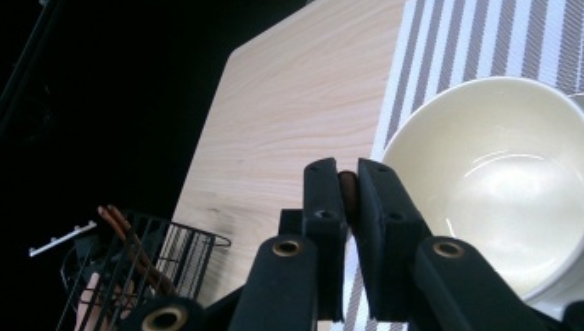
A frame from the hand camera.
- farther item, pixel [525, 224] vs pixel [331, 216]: pixel [525, 224]
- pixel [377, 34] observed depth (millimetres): 397
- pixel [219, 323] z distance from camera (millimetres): 63
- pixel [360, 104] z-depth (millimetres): 381
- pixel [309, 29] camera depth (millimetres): 532
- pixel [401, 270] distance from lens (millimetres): 78
